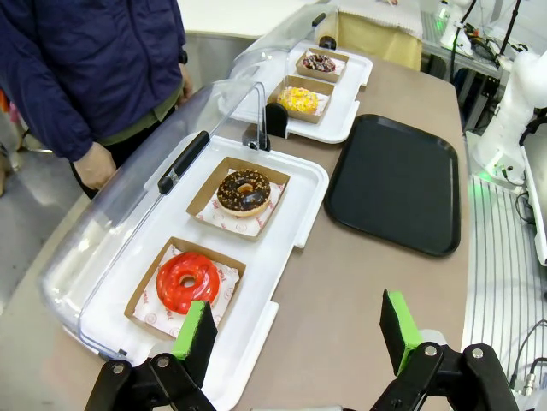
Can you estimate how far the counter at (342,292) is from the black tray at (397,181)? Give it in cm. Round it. 27
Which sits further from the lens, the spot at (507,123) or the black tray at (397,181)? spot at (507,123)
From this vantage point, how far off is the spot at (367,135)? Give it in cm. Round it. 67
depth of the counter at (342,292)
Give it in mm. 450
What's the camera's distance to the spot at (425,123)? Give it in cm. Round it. 72
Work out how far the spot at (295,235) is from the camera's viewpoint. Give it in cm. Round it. 50
